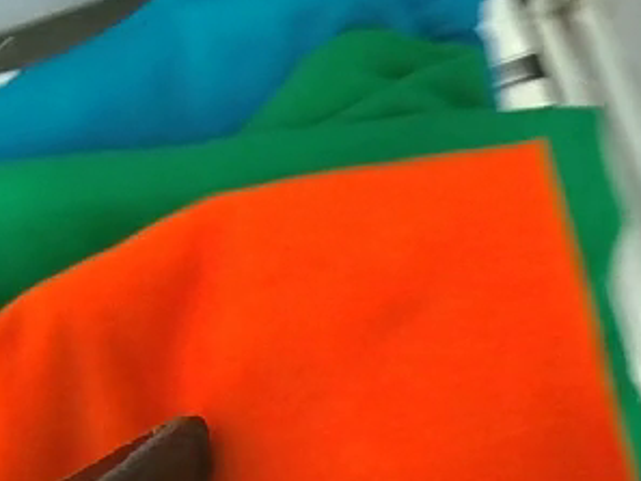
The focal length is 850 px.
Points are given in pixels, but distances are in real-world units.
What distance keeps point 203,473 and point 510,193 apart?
7.9cm

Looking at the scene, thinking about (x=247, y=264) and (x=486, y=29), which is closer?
(x=247, y=264)

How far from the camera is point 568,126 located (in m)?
0.20

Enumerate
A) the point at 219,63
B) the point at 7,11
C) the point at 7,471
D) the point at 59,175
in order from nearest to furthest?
the point at 7,471, the point at 59,175, the point at 219,63, the point at 7,11

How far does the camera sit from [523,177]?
6.66 inches

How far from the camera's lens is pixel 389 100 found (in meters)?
0.21

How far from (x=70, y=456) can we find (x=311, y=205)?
6.3cm

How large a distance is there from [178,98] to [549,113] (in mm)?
95

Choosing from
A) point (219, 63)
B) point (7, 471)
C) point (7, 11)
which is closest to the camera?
point (7, 471)

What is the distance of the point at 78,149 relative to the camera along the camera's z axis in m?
0.23

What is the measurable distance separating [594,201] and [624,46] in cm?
9.3

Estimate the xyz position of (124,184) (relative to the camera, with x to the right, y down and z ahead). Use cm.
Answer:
(-4.2, -1.2, 19.5)

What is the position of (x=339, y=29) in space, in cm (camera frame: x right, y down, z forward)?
(0.6, -5.4, 22.8)

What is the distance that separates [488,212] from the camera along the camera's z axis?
0.545 ft

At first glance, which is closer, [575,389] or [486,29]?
[575,389]

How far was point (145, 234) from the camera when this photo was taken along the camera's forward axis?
0.17m

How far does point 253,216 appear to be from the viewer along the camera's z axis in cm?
16.6

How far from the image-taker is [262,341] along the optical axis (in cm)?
15.6

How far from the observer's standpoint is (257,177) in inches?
7.68

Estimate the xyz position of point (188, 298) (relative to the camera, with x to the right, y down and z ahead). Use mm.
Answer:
(-24, 11, 162)

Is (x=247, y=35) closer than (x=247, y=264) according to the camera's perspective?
No

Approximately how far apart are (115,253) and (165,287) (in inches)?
0.46
